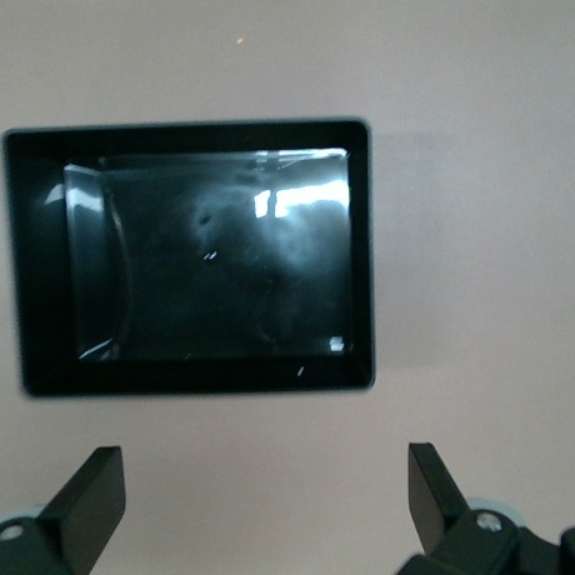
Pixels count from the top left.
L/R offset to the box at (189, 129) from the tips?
8.6 cm to the left.

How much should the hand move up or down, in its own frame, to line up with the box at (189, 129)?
16.1 cm up.

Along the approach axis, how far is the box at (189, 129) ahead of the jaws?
Approximately 29.8 cm.

